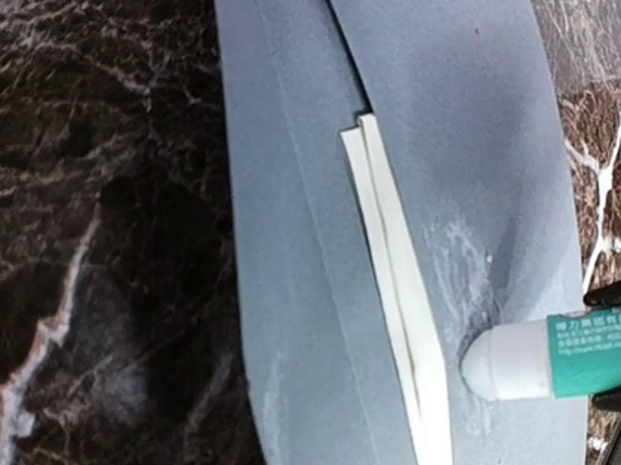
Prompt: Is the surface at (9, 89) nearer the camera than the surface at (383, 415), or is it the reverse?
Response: That's the surface at (9, 89).

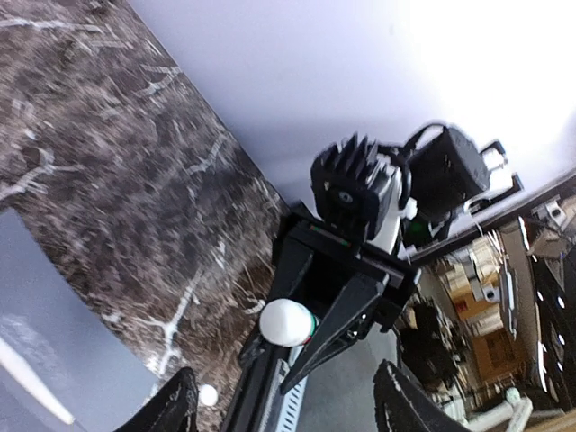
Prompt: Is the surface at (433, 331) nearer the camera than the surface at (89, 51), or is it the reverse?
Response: That's the surface at (89, 51).

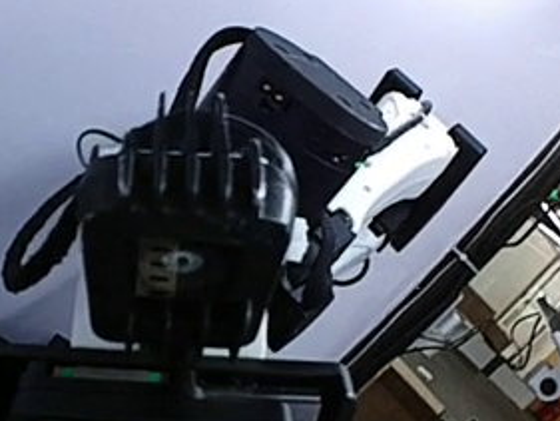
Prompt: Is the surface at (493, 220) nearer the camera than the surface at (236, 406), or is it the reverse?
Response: That's the surface at (236, 406).

